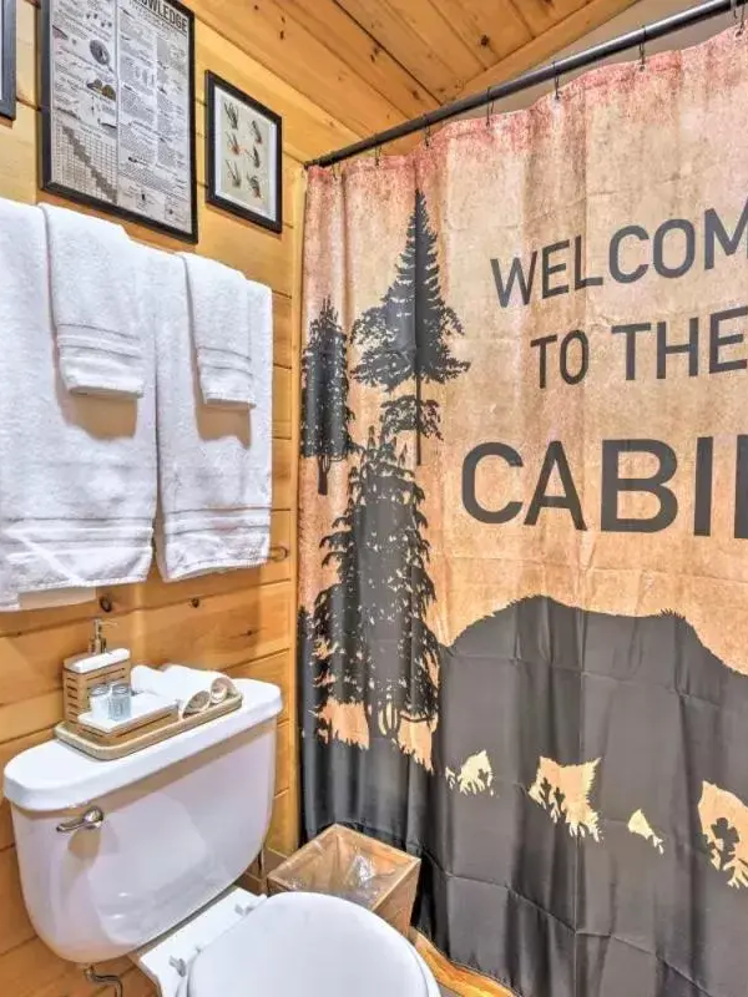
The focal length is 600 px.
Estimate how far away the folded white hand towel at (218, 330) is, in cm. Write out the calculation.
Endpoints: (213, 260), (232, 406)
True size ≈ 29.0 cm
Apparent size = √((232 - 213)² + (406 - 260)²) = 147 px
Distance from the camera = focal length · true size / apparent size = 600 · 29.0 / 147 = 118.4 cm
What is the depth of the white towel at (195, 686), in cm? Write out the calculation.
Endpoints: (164, 687), (236, 687)
True size ≈ 13.5 cm
Apparent size = 236 - 164 = 72 px
Distance from the camera = focal length · true size / apparent size = 600 · 13.5 / 72 = 112.5 cm
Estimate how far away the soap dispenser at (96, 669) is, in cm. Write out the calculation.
Endpoints: (100, 619), (65, 719)
True size ≈ 18.4 cm
Apparent size = √((100 - 65)² + (719 - 619)²) = 106 px
Distance from the camera = focal length · true size / apparent size = 600 · 18.4 / 106 = 104.2 cm
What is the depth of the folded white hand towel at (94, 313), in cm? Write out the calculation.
Endpoints: (89, 216), (104, 394)
True size ≈ 29.2 cm
Apparent size = √((104 - 89)² + (394 - 216)²) = 179 px
Distance from the camera = focal length · true size / apparent size = 600 · 29.2 / 179 = 97.9 cm
